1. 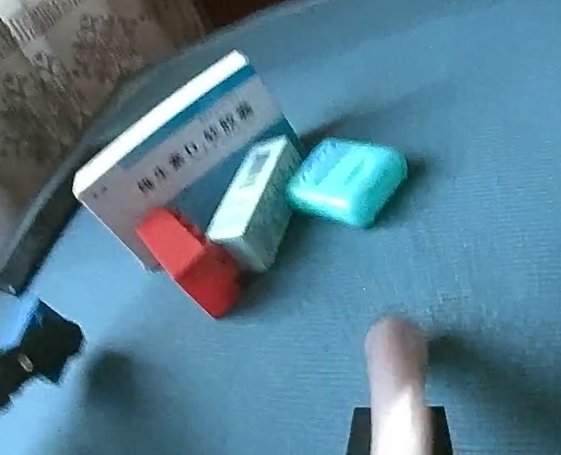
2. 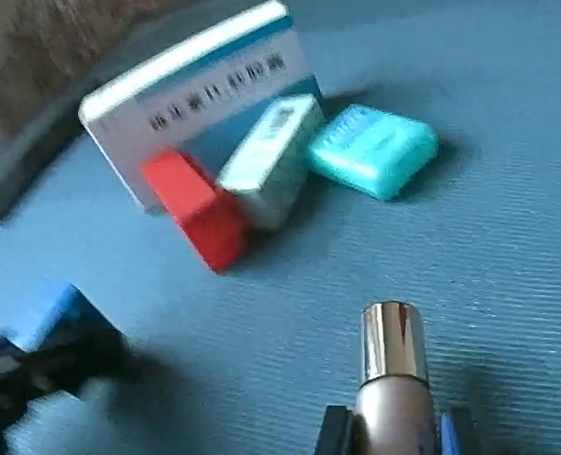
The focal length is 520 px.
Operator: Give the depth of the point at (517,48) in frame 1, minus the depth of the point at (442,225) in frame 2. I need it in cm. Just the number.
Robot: 7.9
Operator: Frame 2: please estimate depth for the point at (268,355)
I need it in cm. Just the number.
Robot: 17.3
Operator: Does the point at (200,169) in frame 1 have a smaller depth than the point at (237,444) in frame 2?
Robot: no
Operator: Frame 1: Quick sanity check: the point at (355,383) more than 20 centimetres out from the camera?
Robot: no
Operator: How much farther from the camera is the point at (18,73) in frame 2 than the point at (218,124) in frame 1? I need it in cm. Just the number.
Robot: 27.7
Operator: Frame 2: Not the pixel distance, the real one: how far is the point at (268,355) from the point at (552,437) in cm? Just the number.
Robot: 9.6
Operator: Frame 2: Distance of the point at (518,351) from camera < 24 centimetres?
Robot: yes
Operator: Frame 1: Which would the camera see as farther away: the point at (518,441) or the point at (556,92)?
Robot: point at (556,92)
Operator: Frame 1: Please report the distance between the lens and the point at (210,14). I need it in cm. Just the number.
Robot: 125.4
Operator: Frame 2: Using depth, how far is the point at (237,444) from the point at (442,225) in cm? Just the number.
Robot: 10.4
